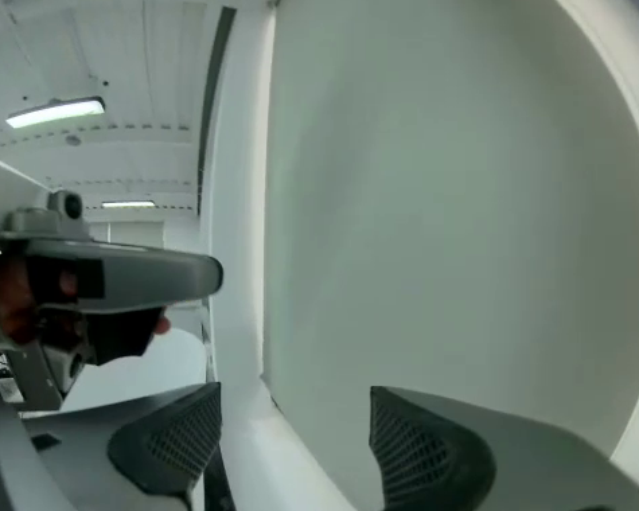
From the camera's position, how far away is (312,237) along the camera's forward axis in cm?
43.9

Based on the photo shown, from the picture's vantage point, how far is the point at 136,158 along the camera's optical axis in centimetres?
215.2

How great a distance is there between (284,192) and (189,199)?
417.6cm

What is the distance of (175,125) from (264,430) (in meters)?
2.949

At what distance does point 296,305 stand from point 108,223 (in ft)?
18.659

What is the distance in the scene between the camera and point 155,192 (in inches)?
120.35

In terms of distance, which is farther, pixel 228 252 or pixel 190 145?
pixel 190 145

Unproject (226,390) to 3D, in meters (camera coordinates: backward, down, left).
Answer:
(-0.581, 0.479, 0.325)

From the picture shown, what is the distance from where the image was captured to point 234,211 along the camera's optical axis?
2.085 feet

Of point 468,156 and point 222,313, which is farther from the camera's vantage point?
point 222,313

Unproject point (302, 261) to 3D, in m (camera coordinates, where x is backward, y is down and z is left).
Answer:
(-0.474, 0.014, 0.040)

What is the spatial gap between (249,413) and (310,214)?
2.457ft

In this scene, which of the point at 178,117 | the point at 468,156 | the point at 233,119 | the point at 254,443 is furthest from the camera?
the point at 178,117

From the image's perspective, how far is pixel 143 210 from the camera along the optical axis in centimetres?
367.5

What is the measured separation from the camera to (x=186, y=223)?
14.070 ft

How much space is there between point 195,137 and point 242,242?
2.275 metres

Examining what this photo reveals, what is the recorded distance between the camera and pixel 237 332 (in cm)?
61.8

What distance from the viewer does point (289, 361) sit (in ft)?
1.696

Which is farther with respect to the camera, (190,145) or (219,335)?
(190,145)

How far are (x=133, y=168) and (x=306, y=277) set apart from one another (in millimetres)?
3716

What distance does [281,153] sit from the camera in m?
0.563

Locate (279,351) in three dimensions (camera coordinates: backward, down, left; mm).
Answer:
(-564, 291, 119)

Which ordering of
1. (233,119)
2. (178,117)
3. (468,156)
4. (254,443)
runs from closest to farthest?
1. (468,156)
2. (254,443)
3. (233,119)
4. (178,117)
